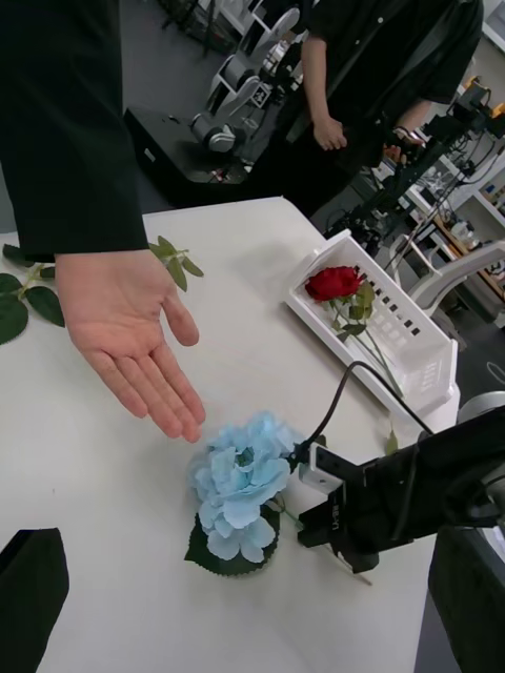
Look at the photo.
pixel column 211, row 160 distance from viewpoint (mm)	2403
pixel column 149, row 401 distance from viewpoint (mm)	339
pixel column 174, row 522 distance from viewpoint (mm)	421
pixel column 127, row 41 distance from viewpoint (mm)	3349
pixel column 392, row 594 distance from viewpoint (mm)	536
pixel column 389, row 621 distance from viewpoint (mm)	506
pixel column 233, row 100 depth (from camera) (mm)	2180
